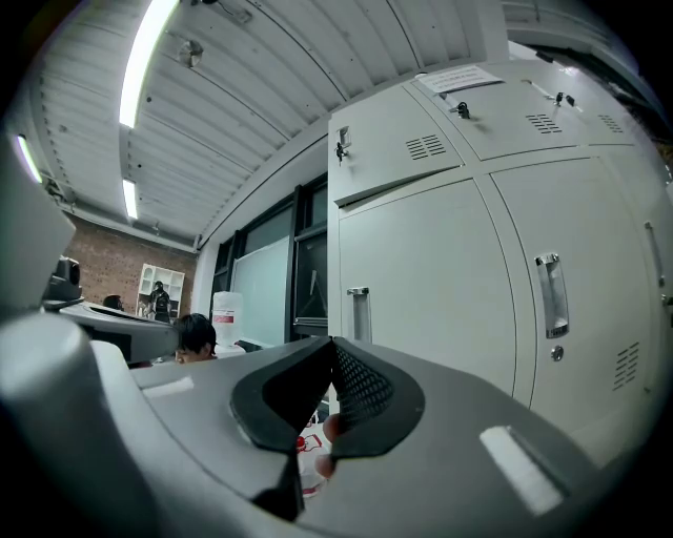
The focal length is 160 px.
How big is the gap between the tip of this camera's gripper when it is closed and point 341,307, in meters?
0.174

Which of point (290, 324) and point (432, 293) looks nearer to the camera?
point (432, 293)

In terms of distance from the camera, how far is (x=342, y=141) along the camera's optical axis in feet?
1.200

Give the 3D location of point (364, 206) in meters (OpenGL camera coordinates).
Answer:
(0.055, 0.116, -0.300)

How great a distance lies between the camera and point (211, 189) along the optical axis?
197.1 centimetres

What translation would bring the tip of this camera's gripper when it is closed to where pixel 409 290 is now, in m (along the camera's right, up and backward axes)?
(0.114, 0.016, -0.113)

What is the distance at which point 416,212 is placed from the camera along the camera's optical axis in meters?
0.236

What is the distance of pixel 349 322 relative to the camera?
260 mm

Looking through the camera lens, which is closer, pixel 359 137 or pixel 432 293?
pixel 432 293

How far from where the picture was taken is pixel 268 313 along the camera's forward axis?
1628 millimetres

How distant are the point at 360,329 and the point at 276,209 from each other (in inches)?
87.79

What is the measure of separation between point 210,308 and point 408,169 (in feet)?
12.607

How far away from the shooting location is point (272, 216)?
2172 mm

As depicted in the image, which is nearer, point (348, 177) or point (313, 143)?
point (348, 177)

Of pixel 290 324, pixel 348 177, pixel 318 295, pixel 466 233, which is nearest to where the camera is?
pixel 466 233

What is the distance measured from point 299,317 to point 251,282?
1098 mm

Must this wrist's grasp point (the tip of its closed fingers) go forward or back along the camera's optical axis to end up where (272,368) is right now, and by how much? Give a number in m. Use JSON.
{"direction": "back", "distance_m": 0.047}

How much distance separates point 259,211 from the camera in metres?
2.201

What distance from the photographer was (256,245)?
2.288 metres

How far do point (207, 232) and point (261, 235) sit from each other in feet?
5.971

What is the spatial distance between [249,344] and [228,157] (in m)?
2.369

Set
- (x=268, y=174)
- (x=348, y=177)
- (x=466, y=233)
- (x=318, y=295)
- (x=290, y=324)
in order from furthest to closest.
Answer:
(x=268, y=174) > (x=318, y=295) > (x=290, y=324) > (x=348, y=177) > (x=466, y=233)

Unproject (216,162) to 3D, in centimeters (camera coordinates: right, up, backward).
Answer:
(-154.3, 132.3, -153.7)

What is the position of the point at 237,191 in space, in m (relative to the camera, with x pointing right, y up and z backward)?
(-1.535, 1.139, -2.100)

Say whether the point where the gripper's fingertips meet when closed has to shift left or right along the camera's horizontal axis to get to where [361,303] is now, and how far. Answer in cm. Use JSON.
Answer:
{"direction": "right", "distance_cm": 4.8}

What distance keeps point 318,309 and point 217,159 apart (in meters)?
2.199

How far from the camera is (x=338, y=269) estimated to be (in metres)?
0.301
